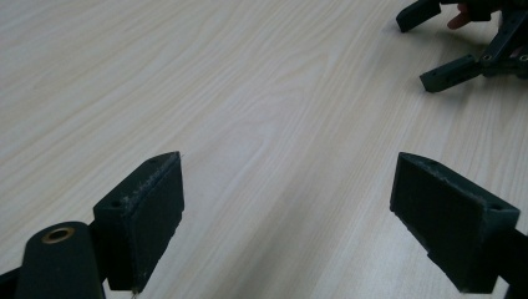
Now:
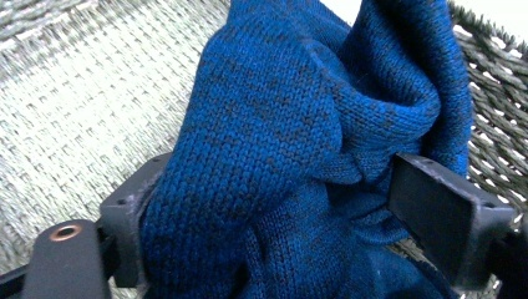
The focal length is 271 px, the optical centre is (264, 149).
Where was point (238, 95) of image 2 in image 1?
out of view
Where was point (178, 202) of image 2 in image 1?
moved
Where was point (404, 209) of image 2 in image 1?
on the gripper
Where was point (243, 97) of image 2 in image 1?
out of view
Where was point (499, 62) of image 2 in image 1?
out of view
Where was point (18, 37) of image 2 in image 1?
out of view
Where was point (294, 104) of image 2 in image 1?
out of view
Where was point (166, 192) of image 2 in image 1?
moved
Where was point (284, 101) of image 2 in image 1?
out of view
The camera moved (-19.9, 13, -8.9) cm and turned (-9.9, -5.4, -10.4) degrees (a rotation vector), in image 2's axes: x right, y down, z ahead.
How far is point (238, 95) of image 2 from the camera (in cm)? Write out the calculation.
In image 1: out of view, so can't triangulate
Depth ~ 6.9 cm
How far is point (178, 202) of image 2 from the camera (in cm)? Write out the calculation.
In image 1: it moved, so can't triangulate
Depth ~ 6.3 cm
